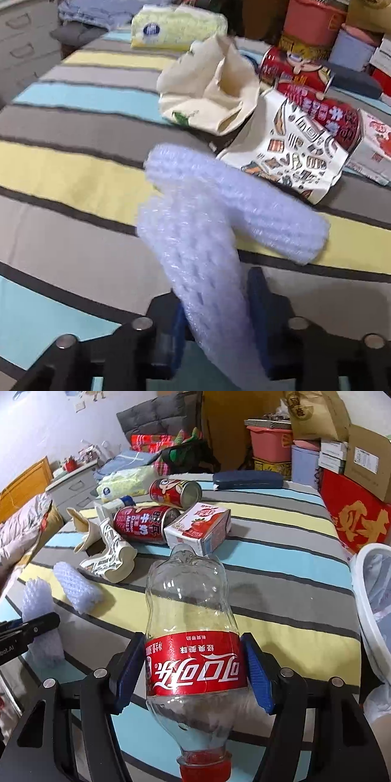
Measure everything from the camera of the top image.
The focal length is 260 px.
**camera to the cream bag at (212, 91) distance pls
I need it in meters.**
0.175 meters.

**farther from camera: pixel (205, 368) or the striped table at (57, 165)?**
The striped table at (57, 165).

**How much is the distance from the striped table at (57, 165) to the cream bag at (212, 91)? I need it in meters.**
0.125 meters.

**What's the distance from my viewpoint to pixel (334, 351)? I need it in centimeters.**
5.7 centimeters.

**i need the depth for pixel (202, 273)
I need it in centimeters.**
10.2 centimeters.

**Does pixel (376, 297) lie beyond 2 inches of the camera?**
Yes.

